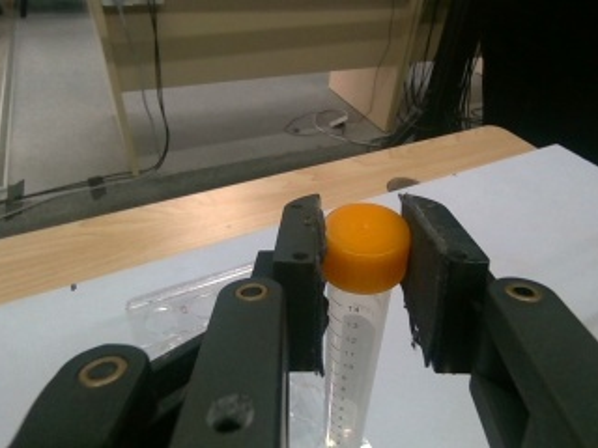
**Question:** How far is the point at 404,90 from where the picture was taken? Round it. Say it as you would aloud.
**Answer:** one hundred seventy-six centimetres

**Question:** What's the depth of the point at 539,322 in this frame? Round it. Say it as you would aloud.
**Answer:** six centimetres

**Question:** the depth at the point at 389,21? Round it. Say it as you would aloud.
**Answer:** one hundred fifty-four centimetres

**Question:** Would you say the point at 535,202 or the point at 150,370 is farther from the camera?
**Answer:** the point at 535,202

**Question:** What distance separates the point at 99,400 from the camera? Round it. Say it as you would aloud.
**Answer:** five centimetres

